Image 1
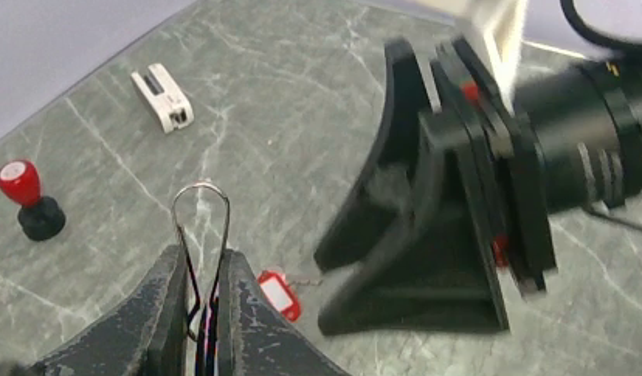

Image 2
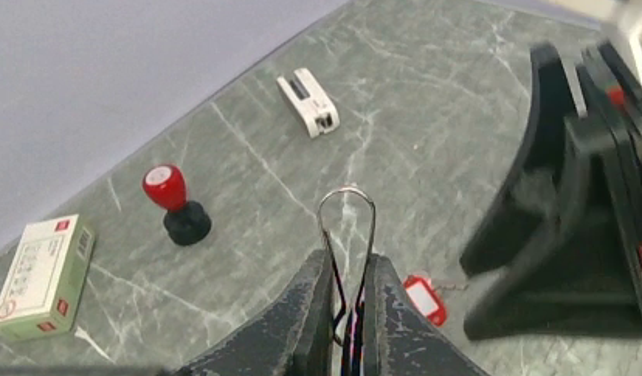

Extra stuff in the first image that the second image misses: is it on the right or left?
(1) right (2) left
1

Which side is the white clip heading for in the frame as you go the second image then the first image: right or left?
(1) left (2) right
1

